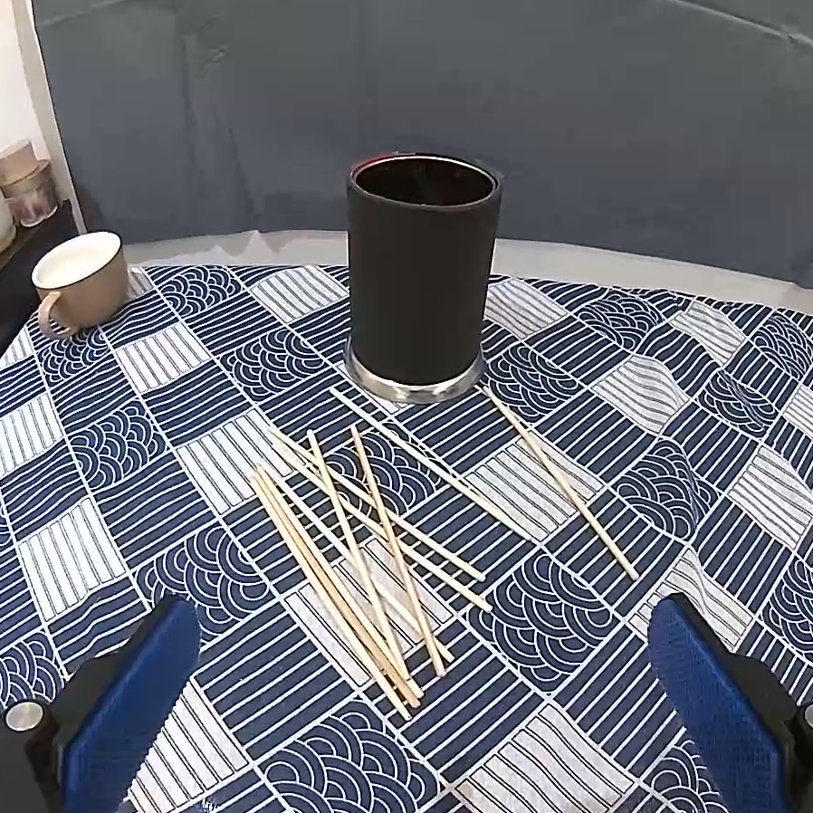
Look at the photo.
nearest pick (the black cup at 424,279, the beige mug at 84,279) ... black cup
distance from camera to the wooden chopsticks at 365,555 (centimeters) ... 34.8
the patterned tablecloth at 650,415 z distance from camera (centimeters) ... 43.8
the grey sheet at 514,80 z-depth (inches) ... 17.8
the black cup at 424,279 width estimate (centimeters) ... 9.9
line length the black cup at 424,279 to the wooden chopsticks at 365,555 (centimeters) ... 18.4
